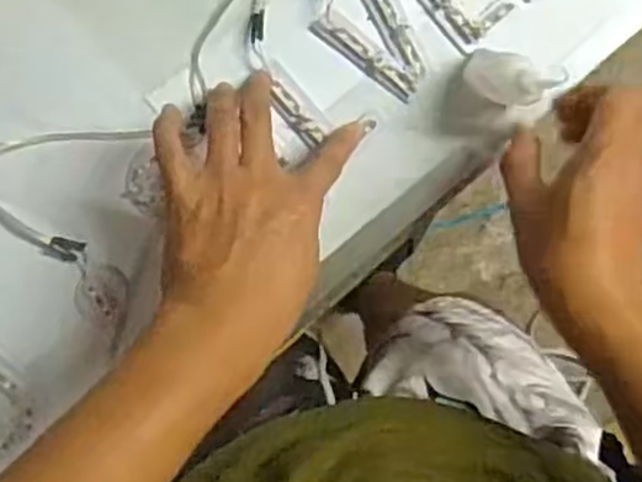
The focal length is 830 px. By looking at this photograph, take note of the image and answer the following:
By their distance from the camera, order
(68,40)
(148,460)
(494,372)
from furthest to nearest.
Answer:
(494,372) > (68,40) > (148,460)

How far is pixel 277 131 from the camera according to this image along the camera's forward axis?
0.538m

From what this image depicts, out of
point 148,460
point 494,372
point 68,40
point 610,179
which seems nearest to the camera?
point 148,460

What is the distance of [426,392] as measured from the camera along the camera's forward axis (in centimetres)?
54.3

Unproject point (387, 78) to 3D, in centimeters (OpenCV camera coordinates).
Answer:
(4.3, -10.5, 53.2)

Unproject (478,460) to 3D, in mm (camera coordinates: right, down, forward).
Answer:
(91, 126, 489)

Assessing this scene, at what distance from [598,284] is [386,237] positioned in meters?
0.159

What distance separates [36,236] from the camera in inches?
20.94

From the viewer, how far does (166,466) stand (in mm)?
394

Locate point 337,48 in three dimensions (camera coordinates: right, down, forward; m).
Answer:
(0.010, -0.124, 0.528)

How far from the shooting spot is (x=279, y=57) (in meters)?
0.526

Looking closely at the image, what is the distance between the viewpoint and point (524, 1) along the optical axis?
1.751ft

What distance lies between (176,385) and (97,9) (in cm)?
25.0

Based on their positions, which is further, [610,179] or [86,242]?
[86,242]

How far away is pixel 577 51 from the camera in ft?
1.801

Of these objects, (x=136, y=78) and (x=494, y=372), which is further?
(x=494, y=372)

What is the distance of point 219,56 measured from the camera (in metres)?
0.525

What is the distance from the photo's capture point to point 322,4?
522 millimetres

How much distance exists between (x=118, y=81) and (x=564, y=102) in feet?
0.906

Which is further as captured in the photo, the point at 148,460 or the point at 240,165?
the point at 240,165

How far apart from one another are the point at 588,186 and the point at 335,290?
192mm

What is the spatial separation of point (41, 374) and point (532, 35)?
0.391 meters

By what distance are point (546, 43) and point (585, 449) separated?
0.270 m
